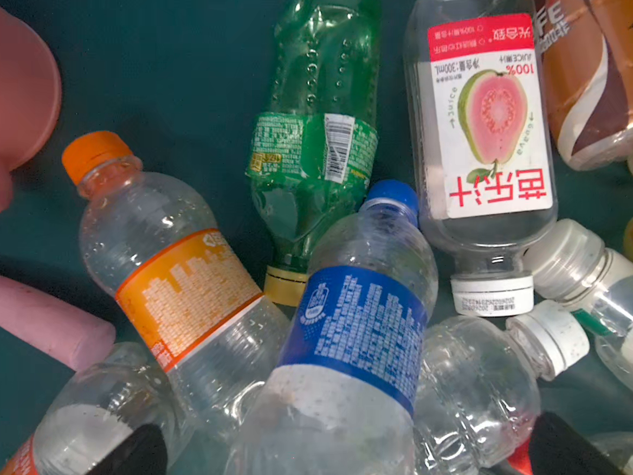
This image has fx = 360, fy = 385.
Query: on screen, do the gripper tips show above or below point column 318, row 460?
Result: Above
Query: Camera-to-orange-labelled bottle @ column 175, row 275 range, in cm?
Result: About 16.0cm
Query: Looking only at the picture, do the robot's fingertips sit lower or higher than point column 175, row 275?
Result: Lower
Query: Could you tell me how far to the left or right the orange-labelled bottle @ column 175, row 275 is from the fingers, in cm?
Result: Left by 7.0cm
